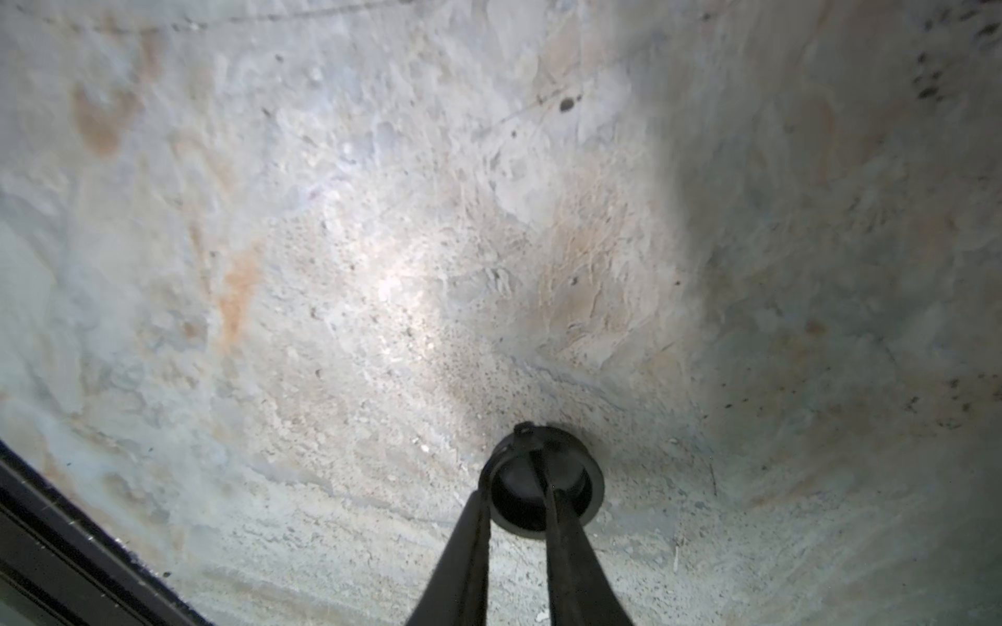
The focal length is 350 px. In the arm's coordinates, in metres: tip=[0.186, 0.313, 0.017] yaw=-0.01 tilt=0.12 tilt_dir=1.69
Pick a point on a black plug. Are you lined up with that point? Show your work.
Black plug: pixel (541, 478)
Spot straight below the gripper: (512, 483)
Gap right in the image ≈ 0.008 m
Gap up in the image ≈ 0.004 m
Image right, in the arm's axes = (cos(yaw), sin(yaw)) = (cos(-0.01), sin(-0.01)) = (1.000, -0.010)
Image up, in the arm's axes = (-sin(yaw), cos(yaw)) = (0.010, 1.000)
Move = gap right * image right + gap up * image up = 0.008 * (1.000, -0.010) + 0.004 * (0.010, 1.000) = (0.008, 0.004) m
Goal = tip + move = (0.186, 0.313) + (0.008, 0.004) = (0.194, 0.317) m
Length of the move = sqrt(0.008^2 + 0.004^2) = 0.009 m
Lined up (within 0.02 m)? 0.009 < 0.02, so yes
